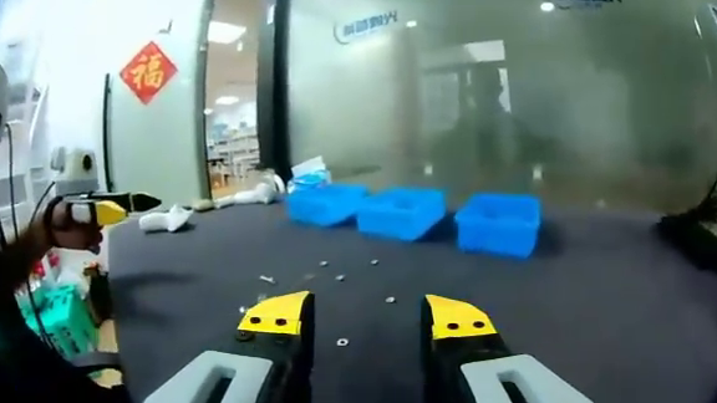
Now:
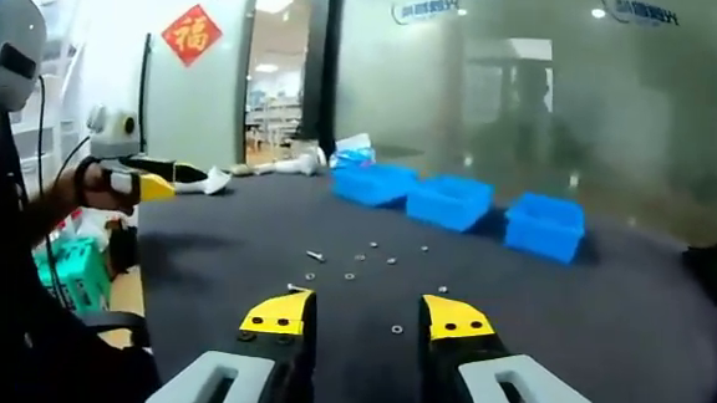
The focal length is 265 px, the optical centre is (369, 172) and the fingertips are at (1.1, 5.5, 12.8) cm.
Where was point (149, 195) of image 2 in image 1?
[105, 221]
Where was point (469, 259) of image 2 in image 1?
[420, 267]
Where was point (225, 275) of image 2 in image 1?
[187, 307]
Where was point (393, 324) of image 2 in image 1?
[339, 337]
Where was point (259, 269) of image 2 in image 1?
[218, 299]
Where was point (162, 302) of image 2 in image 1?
[132, 338]
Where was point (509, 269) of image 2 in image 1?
[462, 272]
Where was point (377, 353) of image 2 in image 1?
[323, 366]
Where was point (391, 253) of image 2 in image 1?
[340, 269]
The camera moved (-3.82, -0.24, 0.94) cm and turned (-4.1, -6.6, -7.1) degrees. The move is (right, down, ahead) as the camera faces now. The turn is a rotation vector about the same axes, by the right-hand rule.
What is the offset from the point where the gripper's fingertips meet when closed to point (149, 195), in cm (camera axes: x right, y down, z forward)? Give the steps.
In image 1: (105, 221)
Lens distortion: too large to triangulate
Depth by eye ~ 18.8 cm
Right of the camera ~ -21.1 cm
Down from the camera ~ 2.3 cm
From the fingertips = (right, down, depth) - fingertips = (-21.1, 2.3, 18.8) - (1.1, 5.5, 12.8) = (-22.2, -3.2, 6.0) cm
Between the fingers? no
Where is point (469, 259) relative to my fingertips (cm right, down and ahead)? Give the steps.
In image 1: (420, 267)
Lens distortion: too large to triangulate
Depth by eye ~ 30.6 cm
Right of the camera ~ 12.8 cm
Down from the camera ~ 11.1 cm
From the fingertips = (right, down, depth) - fingertips = (12.8, 11.1, 30.6) - (1.1, 5.5, 12.8) = (11.7, 5.6, 17.8) cm
Between the fingers? no
